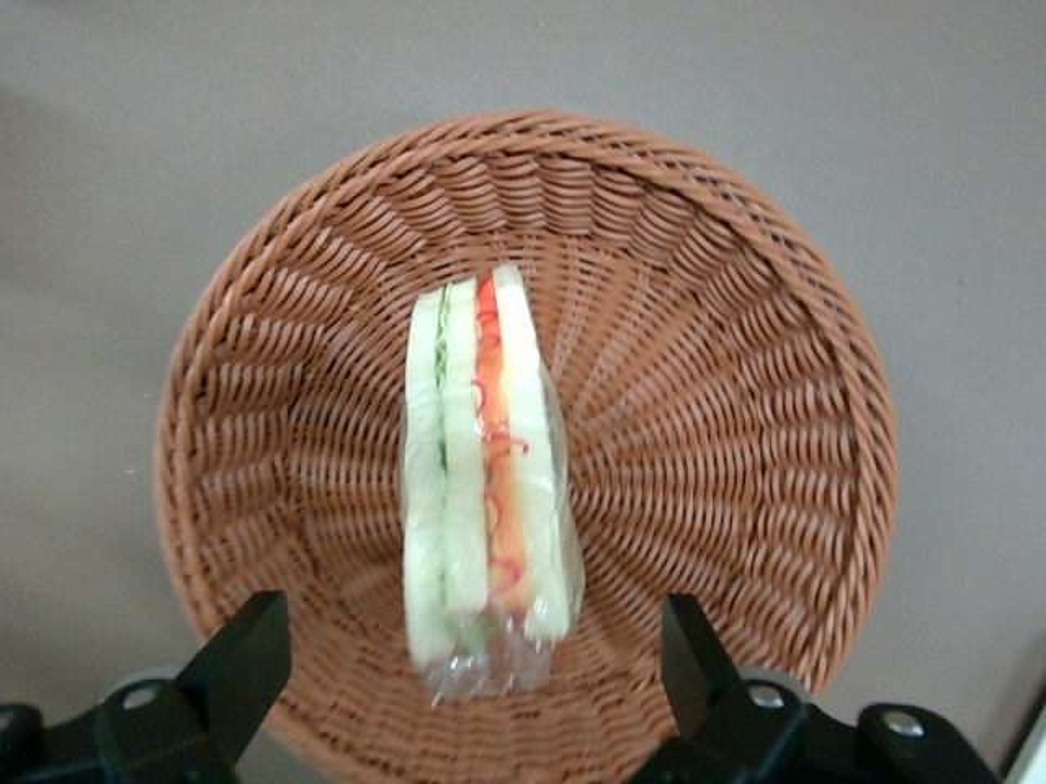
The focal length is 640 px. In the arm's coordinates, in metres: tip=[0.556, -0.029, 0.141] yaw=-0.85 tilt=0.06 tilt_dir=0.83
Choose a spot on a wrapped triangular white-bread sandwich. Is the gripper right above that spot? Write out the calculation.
Wrapped triangular white-bread sandwich: pixel (486, 474)
Spot straight below the gripper: (486, 569)
Offset right in the image: about -0.001 m
Offset up in the image: about 0.025 m
Image right, in the arm's axes = (cos(yaw), sin(yaw)) = (cos(-0.85), sin(-0.85)) = (0.660, -0.751)
Image up, in the arm's axes = (-sin(yaw), cos(yaw)) = (0.751, 0.660)
Move = offset right * image right + offset up * image up = -0.001 * (0.660, -0.751) + 0.025 * (0.751, 0.660) = (0.018, 0.017) m
Goal = tip + move = (0.556, -0.029) + (0.018, 0.017) = (0.574, -0.012) m
Distance to move = sqrt(0.018^2 + 0.017^2) = 0.025 m
Lined up (within 0.02 m)? 0.025 >= 0.02, so no
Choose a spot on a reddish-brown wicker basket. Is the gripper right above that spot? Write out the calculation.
Reddish-brown wicker basket: pixel (736, 410)
Spot straight below the gripper: (486, 569)
Offset right in the image: about 0.107 m
Offset up in the image: about 0.032 m
Image right, in the arm's axes = (cos(yaw), sin(yaw)) = (cos(-0.85), sin(-0.85)) = (0.660, -0.751)
Image up, in the arm's axes = (-sin(yaw), cos(yaw)) = (0.751, 0.660)
Move = offset right * image right + offset up * image up = 0.107 * (0.660, -0.751) + 0.032 * (0.751, 0.660) = (0.095, -0.059) m
Goal = tip + move = (0.556, -0.029) + (0.095, -0.059) = (0.651, -0.088) m
Distance to move = sqrt(0.095^2 + (-0.059)^2) = 0.112 m
Lined up (within 0.02 m)? 0.112 >= 0.02, so no
